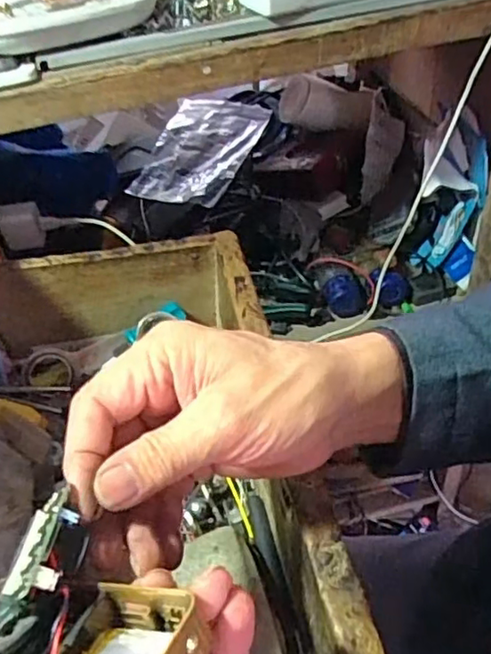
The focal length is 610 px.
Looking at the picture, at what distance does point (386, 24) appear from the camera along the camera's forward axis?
0.515 m

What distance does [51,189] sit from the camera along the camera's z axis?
0.792 m

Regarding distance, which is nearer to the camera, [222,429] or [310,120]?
[222,429]

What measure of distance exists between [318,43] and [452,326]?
12.17 inches

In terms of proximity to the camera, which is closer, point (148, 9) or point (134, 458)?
point (134, 458)

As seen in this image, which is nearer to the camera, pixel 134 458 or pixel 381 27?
pixel 134 458

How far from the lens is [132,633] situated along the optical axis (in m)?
0.220

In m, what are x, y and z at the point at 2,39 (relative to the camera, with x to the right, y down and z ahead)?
(-0.190, -0.225, 0.459)

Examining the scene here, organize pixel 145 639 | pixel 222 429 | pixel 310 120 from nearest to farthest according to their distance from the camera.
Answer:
1. pixel 145 639
2. pixel 222 429
3. pixel 310 120

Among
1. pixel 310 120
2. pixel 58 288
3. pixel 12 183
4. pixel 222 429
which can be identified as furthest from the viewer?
pixel 310 120

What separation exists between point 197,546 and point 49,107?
1.146 ft

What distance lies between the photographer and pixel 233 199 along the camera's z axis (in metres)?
0.874

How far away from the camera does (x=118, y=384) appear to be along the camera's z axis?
259mm

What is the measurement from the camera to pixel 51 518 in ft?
0.760

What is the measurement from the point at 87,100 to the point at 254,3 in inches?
6.41

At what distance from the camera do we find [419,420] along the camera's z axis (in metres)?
0.308

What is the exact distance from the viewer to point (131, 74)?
48.0 centimetres

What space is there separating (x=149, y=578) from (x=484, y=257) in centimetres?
62.0

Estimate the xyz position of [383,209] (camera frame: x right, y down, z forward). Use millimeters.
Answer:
(185, -160, 834)

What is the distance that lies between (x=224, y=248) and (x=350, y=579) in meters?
0.257

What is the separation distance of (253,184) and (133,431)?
65.3 cm

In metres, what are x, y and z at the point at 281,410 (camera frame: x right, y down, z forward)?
(0.014, 0.034, 0.256)

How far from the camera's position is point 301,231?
2.769 ft
